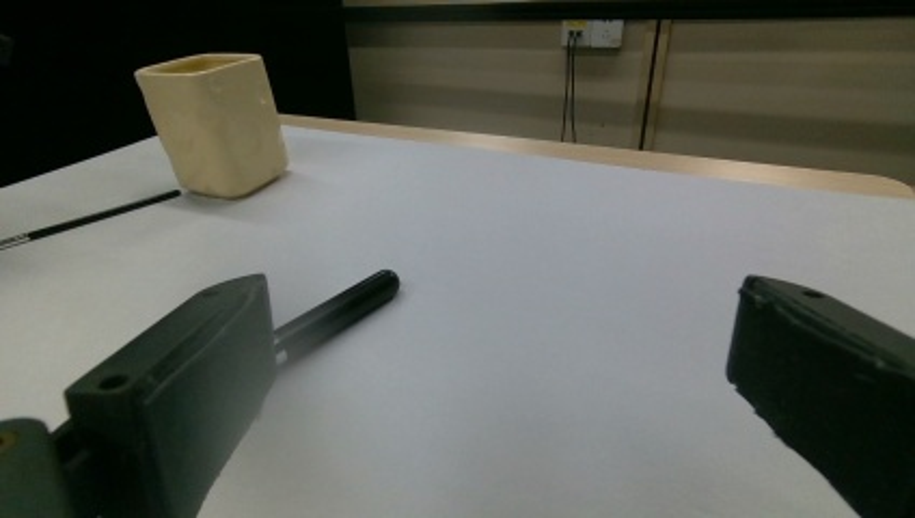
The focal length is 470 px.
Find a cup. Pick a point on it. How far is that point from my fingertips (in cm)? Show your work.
Where the fingertips would meet: pixel (493, 285), depth ≈ 11.2 cm
Cup: pixel (208, 96), depth ≈ 36.5 cm
Forward = object depth - fingertip depth = 36.5 - 11.2 = 25.3 cm
Right of the fingertips ≈ -20.3 cm
Down from the fingertips ≈ -13.3 cm
Straight-line distance = √(forward² + right² + down²) = √(25.3² + (-20.3)² + (-13.3)²) = 35.1 cm
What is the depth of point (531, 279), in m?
0.283
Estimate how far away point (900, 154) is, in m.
1.188
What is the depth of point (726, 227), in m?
0.316
